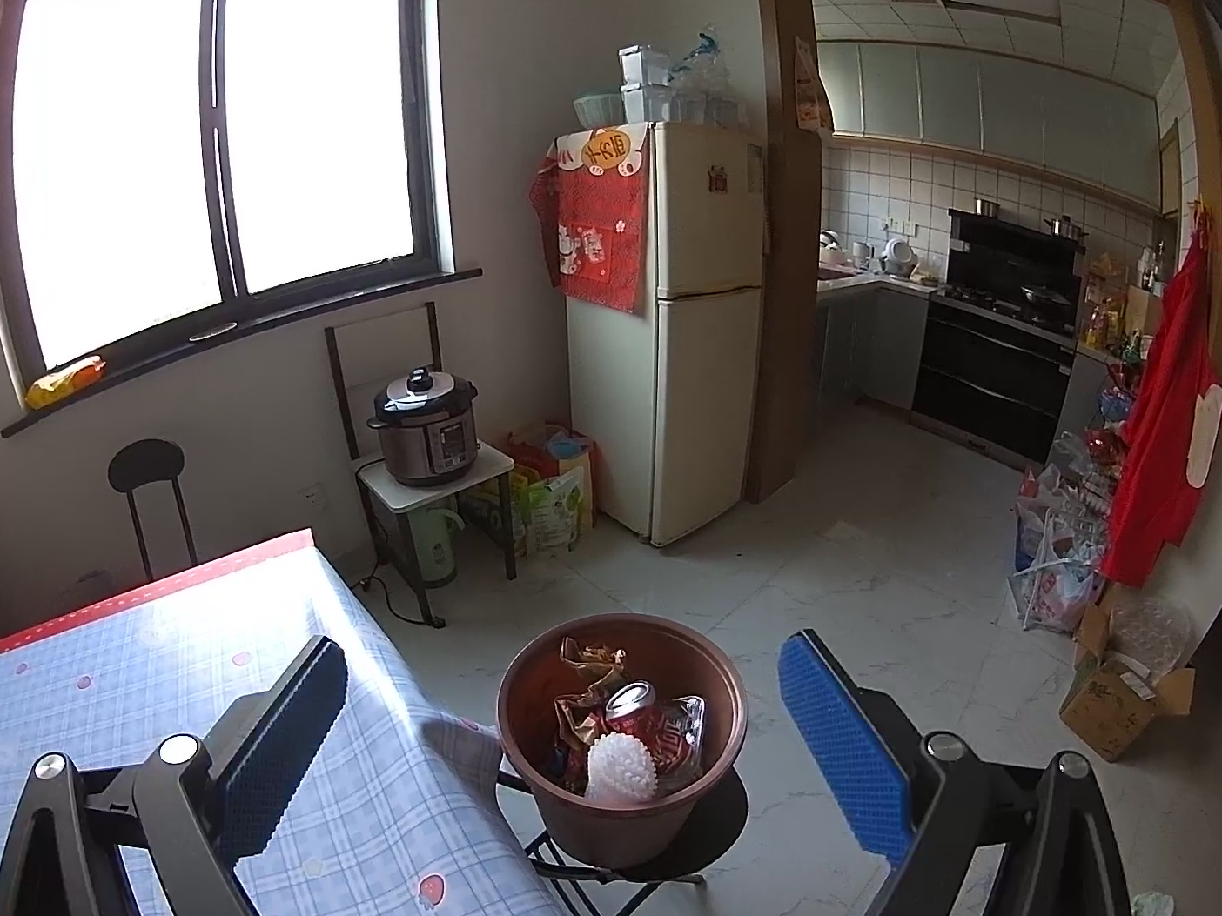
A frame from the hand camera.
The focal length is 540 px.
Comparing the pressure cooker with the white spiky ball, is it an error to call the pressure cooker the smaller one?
Yes
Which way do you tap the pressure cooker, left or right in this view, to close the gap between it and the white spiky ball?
Right
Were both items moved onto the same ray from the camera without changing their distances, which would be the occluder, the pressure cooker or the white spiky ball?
The white spiky ball
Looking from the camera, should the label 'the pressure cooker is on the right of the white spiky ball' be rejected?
Yes
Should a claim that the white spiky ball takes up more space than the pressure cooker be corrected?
Yes
